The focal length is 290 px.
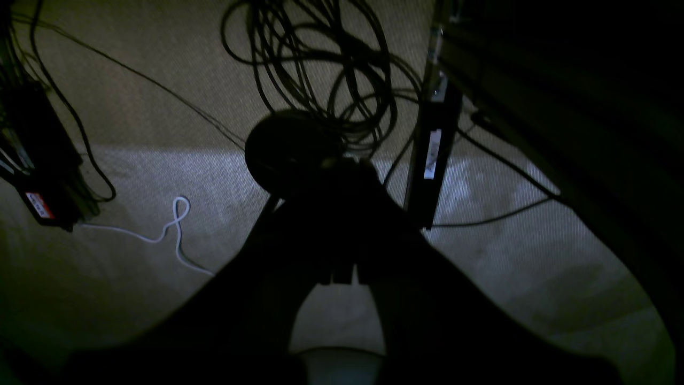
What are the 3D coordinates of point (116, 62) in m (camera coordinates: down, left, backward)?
(-0.297, 0.514, -0.638)

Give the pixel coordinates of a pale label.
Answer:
(433, 155)

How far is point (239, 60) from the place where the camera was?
24.70 inches

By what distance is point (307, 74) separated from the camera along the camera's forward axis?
64.3 cm

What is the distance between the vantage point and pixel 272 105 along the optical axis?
26.97 inches

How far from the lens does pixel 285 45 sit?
0.612 m

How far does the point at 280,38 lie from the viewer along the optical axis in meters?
0.605

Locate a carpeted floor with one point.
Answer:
(160, 176)

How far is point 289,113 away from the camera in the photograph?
688 mm

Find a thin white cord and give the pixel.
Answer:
[176,224]

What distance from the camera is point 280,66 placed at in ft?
2.086

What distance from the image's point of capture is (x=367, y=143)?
0.727 m
